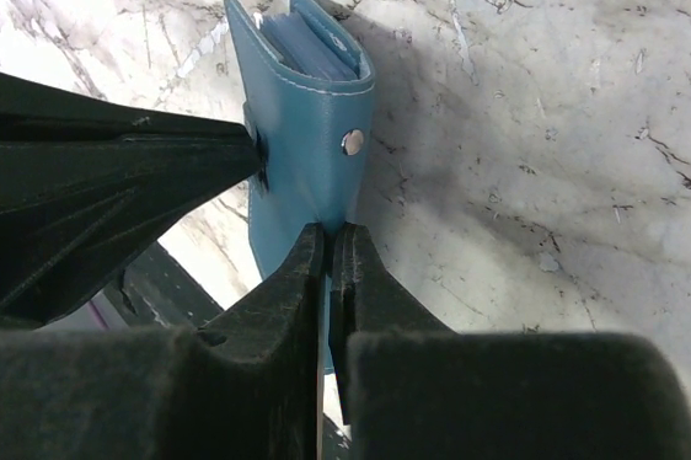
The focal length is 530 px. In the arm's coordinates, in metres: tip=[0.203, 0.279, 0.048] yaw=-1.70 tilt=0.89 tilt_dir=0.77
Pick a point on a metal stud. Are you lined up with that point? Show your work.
Metal stud: pixel (353, 143)
Going straight down, the gripper lands at: (418, 194)
Offset right in the image ≈ 0.011 m, after correcting for the viewing angle (in raw pixels, the point is left of the landing spot)
Offset up in the image ≈ 0.030 m
Image right, in the arm's axes = (cos(yaw), sin(yaw)) = (cos(-1.70), sin(-1.70)) = (-0.129, -0.992)
Image up, in the arm's axes = (-sin(yaw), cos(yaw)) = (0.992, -0.129)
Move = offset right × image right + offset up × image up = 0.011 × (-0.129, -0.992) + 0.030 × (0.992, -0.129) = (0.028, -0.015) m
Target = tip + move = (0.203, 0.279) + (0.028, -0.015) = (0.231, 0.264) m
Length of the move = √(0.028² + (-0.015)²) = 0.032 m
Lined up (within 0.02 m)? 0.032 ≥ 0.02, so no
